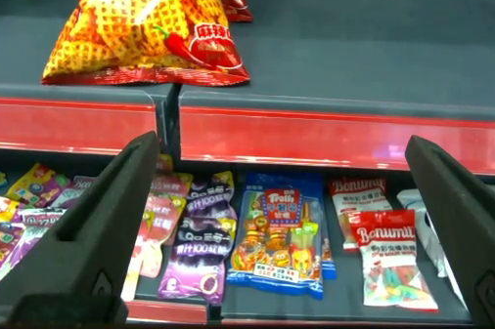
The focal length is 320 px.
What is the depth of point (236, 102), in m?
0.21
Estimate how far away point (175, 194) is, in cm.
56.9
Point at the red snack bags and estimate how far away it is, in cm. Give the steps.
Location: (144, 26)
Opposite edges: (60, 30), (228, 32)
Size in the image = sqrt((228 - 60)^2 + (32 - 30)^2) = 168 px
Real size: about 10.6 cm
Depth = focal length * real size / size in the image = 320 * 10.6 / 168 = 20.2 cm
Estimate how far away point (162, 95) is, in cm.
21.4
